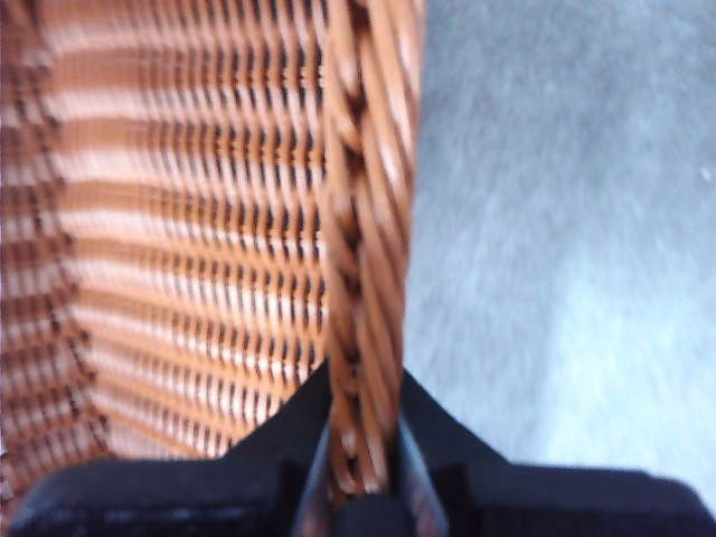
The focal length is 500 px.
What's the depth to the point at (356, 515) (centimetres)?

7.4

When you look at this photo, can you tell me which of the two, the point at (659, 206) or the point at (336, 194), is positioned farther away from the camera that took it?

point at (659, 206)

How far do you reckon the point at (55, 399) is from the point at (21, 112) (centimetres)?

11.6

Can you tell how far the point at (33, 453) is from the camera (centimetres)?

20.8

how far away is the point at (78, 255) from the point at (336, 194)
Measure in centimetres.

15.4

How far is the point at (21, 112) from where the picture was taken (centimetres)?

18.0

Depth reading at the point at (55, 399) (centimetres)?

21.2

